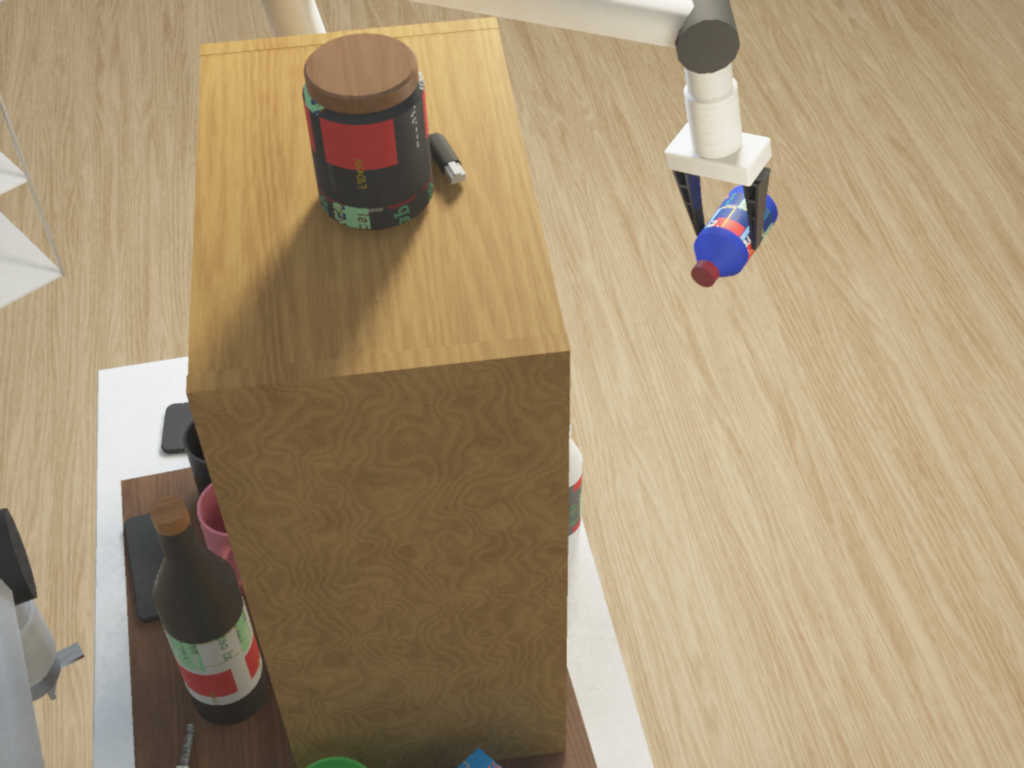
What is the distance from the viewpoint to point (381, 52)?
0.943 m

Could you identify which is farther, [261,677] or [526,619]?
[261,677]

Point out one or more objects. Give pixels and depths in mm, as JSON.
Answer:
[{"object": "bottle", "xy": [727, 239], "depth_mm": 1538}, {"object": "jar", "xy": [368, 130], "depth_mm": 924}]

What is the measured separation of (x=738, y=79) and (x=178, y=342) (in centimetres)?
142.8

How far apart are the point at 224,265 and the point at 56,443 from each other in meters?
1.607

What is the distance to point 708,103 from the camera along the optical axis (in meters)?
1.411

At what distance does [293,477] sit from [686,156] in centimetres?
69.2

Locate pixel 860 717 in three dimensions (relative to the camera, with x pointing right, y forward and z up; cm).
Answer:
(52.3, 204.3, -50.1)

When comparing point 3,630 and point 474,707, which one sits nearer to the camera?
point 3,630

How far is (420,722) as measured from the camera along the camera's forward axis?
1.243 meters

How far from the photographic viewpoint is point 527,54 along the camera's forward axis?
324.0 cm

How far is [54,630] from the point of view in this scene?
2180mm

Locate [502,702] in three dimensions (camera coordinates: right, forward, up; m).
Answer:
(-0.009, 1.236, -0.289)

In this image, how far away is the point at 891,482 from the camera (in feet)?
7.688

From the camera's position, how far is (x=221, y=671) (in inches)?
50.25

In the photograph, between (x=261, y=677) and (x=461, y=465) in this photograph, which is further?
(x=261, y=677)

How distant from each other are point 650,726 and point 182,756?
35.85 inches

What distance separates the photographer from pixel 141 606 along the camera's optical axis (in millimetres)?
1434
